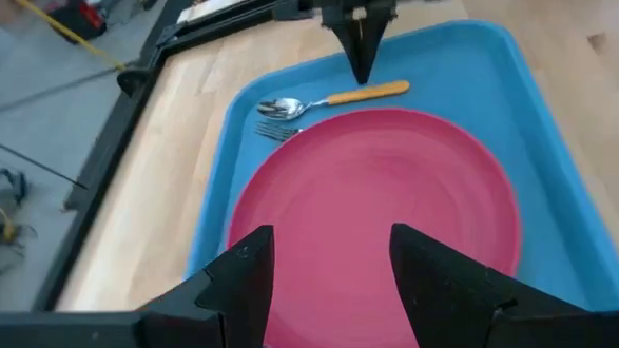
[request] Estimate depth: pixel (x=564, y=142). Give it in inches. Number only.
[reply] 12.1
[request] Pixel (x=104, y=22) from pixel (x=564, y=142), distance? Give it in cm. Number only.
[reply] 445.9
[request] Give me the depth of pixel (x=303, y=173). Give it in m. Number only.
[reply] 0.373
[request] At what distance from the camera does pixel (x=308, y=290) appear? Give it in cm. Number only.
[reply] 30.0
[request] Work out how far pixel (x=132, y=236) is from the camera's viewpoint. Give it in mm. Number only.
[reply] 437
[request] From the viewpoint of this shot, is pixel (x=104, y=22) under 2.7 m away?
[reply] no
